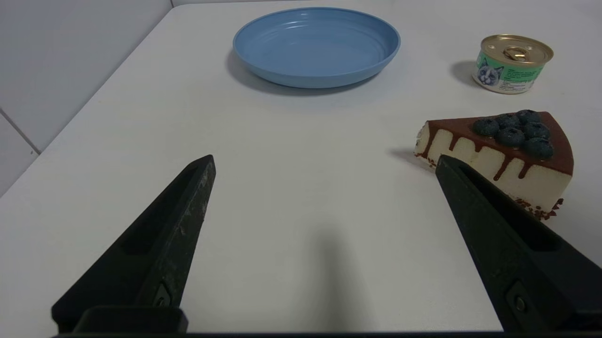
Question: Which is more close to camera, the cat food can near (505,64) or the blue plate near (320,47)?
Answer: The cat food can.

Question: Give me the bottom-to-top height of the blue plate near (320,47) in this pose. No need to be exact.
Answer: About 1 inch.

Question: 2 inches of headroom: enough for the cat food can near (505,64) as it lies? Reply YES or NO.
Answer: YES.

